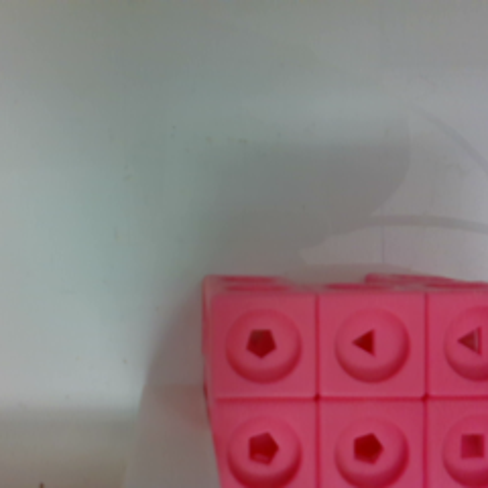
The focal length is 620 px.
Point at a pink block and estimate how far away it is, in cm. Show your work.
Pixel: (371, 442)
Edges: (320, 444), (421, 444)
Apparent span = 421 - 320 = 101 px
Actual span ≈ 1.8 cm
Depth = focal length * actual span / apparent span = 620 * 1.8 / 101 = 11.0 cm
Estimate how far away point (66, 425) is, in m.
0.150
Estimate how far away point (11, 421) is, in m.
0.150
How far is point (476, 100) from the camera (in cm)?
14.9
